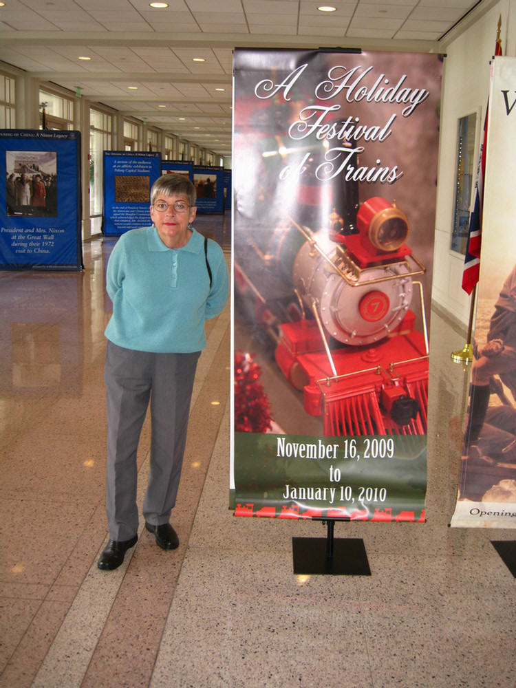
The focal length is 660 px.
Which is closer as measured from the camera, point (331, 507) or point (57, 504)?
point (331, 507)

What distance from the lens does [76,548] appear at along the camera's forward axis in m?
2.84

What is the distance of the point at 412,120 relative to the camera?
90.0 inches

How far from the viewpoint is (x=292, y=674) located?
6.92 ft

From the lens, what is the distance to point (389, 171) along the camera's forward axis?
7.56 feet

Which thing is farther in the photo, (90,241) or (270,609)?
(90,241)

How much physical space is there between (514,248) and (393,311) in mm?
535

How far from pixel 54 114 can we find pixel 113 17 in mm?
8726

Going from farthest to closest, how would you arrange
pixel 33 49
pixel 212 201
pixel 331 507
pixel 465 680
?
pixel 212 201 > pixel 33 49 > pixel 331 507 > pixel 465 680

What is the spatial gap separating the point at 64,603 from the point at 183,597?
1.44 feet

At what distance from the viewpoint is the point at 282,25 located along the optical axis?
916 cm

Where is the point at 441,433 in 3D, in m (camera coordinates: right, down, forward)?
(1.19, 0.58, 4.30)

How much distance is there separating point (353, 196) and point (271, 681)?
5.31 feet

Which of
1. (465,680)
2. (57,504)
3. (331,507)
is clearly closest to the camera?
(465,680)

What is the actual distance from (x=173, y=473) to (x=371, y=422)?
885 millimetres

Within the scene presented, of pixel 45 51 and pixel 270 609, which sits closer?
pixel 270 609

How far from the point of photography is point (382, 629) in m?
2.33

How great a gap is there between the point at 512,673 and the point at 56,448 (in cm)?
273

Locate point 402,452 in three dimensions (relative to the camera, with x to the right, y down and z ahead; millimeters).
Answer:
(550, 412, 2520)

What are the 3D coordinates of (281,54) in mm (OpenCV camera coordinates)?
(80, -977, 2232)

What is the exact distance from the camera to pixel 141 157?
1653 cm

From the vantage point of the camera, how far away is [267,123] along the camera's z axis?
228cm

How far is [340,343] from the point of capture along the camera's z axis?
242cm
